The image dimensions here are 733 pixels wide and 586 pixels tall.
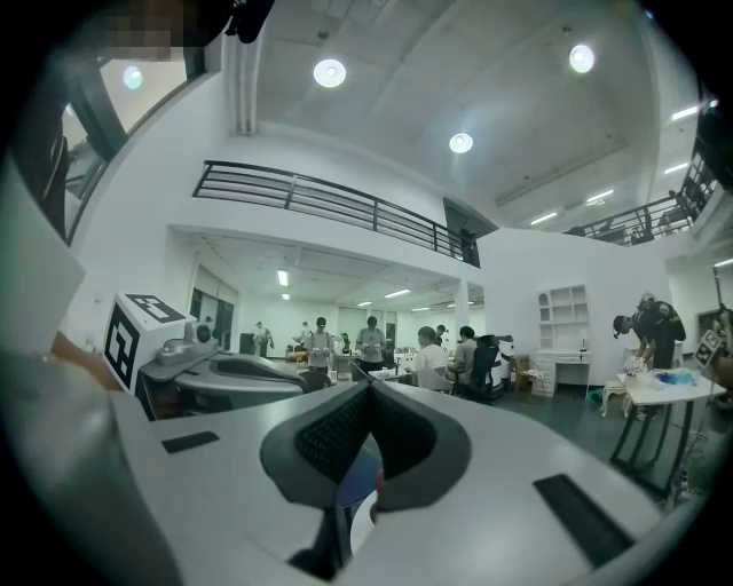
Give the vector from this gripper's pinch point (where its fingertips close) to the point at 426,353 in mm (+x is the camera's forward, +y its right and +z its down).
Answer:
(2135, 804, 738)

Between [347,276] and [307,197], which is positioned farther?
[347,276]

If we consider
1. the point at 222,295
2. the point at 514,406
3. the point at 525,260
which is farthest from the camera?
the point at 222,295

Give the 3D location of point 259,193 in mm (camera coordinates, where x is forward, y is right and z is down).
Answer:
(2482, -1902, -1775)

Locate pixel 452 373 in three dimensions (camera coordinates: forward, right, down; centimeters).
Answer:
(258.5, 141.2, 130.9)

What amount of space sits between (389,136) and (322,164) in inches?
80.29

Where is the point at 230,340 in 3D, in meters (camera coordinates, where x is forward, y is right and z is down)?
(5.650, -5.401, 1.774)

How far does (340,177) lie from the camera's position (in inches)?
129.99

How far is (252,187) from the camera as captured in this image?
248.1 cm

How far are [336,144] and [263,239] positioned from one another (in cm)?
299.0

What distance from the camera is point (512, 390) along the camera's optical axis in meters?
2.759

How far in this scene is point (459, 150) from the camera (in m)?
3.201

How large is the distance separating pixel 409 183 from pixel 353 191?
6.612ft

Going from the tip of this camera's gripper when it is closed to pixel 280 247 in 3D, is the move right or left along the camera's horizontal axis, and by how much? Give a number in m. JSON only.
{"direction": "left", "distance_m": 1.759}

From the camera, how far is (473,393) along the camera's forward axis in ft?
7.236

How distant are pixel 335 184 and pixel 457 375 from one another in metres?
4.058

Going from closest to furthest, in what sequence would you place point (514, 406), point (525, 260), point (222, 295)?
point (514, 406) → point (525, 260) → point (222, 295)

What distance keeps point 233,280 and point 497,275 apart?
25.955 feet

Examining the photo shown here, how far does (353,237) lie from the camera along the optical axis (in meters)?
2.843

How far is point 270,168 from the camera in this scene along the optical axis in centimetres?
256.8

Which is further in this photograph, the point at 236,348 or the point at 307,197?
the point at 236,348

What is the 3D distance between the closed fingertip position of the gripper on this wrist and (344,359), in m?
5.459

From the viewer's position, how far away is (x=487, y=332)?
13.430 feet

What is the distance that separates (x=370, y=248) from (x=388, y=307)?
4.685 metres

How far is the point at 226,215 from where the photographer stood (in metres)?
2.089

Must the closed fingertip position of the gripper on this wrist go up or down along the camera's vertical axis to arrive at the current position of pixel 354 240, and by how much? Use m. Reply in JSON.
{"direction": "up", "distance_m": 0.975}
